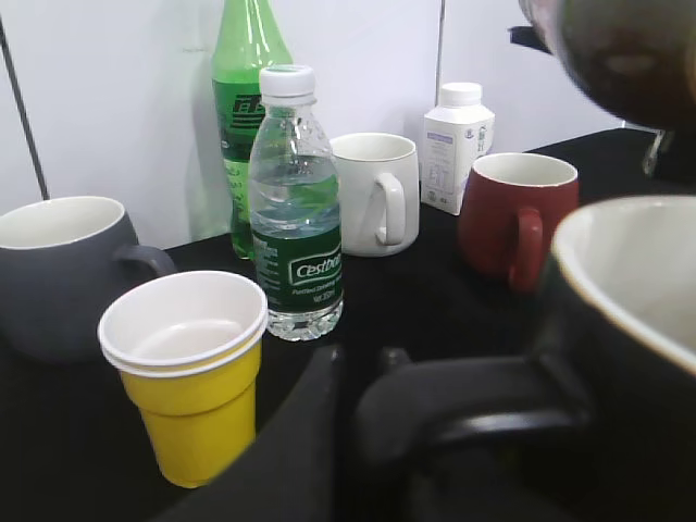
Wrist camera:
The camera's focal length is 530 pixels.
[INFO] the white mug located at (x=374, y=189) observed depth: 43.7 cm.
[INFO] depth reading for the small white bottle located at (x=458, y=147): 53.6 cm.
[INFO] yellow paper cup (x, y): (x=190, y=370)
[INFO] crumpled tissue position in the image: Crumpled tissue not visible.
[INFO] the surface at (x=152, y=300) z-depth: 26.2 cm.
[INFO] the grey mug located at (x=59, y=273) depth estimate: 31.0 cm.
